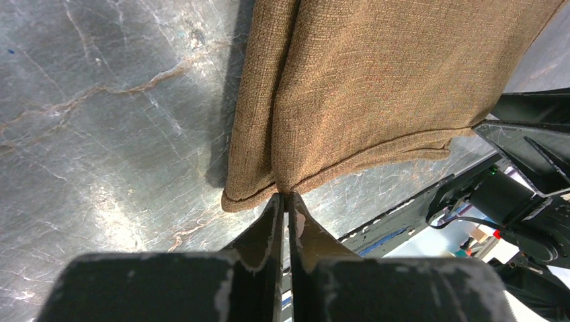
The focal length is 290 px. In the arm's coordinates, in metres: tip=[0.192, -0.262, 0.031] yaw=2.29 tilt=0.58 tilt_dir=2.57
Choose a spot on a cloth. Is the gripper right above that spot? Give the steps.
Cloth: at (374, 77)
Spot straight below the gripper: (272, 181)
Gap right in the image: about 0.071 m
Gap up in the image: about 0.040 m
Image right, in the arm's axes = (cos(yaw), sin(yaw)) = (cos(2.29), sin(2.29)) = (-0.659, 0.752)
Image up, in the arm's axes = (-sin(yaw), cos(yaw)) = (-0.752, -0.659)
Move = gap right * image right + gap up * image up = 0.071 * (-0.659, 0.752) + 0.040 * (-0.752, -0.659) = (-0.077, 0.027) m
Target = tip + move = (0.192, -0.262) + (-0.077, 0.027) = (0.115, -0.235) m
Distance to move = sqrt((-0.077)^2 + 0.027^2) = 0.082 m
Lined up (within 0.02 m)? 0.082 >= 0.02, so no
